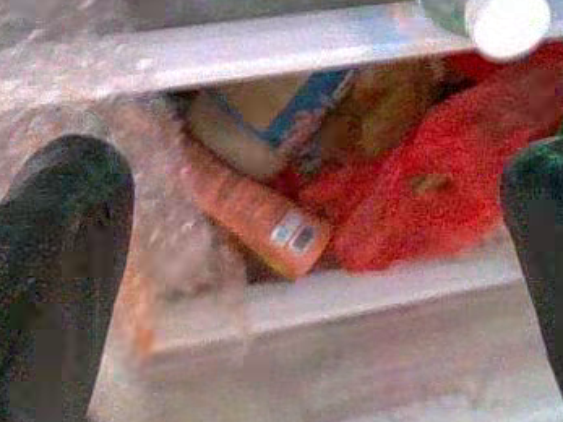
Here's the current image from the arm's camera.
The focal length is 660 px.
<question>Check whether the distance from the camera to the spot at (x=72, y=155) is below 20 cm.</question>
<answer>Yes</answer>
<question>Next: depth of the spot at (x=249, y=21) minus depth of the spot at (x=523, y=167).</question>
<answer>18.9 cm</answer>
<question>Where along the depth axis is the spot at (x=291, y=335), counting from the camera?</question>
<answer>45.0 cm</answer>
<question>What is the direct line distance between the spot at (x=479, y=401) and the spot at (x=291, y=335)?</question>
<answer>28.2 cm</answer>
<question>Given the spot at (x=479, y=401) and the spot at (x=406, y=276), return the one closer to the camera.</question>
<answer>The spot at (x=406, y=276)</answer>
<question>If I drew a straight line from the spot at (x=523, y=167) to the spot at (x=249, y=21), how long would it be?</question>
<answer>21.1 cm</answer>
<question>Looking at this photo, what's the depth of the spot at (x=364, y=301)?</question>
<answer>44.7 cm</answer>
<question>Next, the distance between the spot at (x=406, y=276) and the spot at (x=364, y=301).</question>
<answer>3.4 cm</answer>
